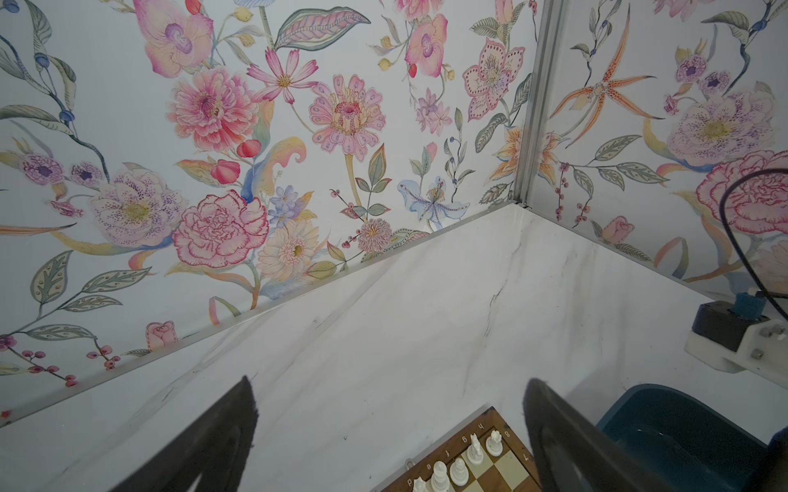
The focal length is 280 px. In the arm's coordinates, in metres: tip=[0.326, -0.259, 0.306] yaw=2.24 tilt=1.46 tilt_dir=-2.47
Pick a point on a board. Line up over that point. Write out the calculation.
Board: at (505, 474)
Spot straight below the gripper: below the image
Error right in the image ~ 0.103 m
Error up in the image ~ 0.068 m
Image right, in the arm's axes = (cos(yaw), sin(yaw)) = (cos(2.24), sin(2.24)) = (-0.620, 0.784)
Image up, in the arm's axes = (-sin(yaw), cos(yaw)) = (-0.784, -0.620)
Move = error right * image right + error up * image up = 0.103 * (-0.620, 0.784) + 0.068 * (-0.784, -0.620) = (-0.117, 0.039) m
Target = tip + move = (0.326, -0.259) + (-0.117, 0.039) = (0.209, -0.220) m
Length of the move = sqrt((-0.117)**2 + 0.039**2) = 0.123 m
Lined up already (within 0.02 m)? 0.123 >= 0.02, so no
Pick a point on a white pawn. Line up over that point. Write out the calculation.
White pawn: at (493, 441)
Spot straight below the gripper: below the image
Error right in the image ~ 0.098 m
Error up in the image ~ 0.093 m
Image right, in the arm's axes = (cos(yaw), sin(yaw)) = (cos(2.24), sin(2.24)) = (-0.620, 0.784)
Image up, in the arm's axes = (-sin(yaw), cos(yaw)) = (-0.784, -0.620)
Move = error right * image right + error up * image up = 0.098 * (-0.620, 0.784) + 0.093 * (-0.784, -0.620) = (-0.134, 0.019) m
Target = tip + move = (0.326, -0.259) + (-0.134, 0.019) = (0.192, -0.240) m
Length of the move = sqrt((-0.134)**2 + 0.019**2) = 0.135 m
Lined up already (within 0.02 m)? 0.135 >= 0.02, so no
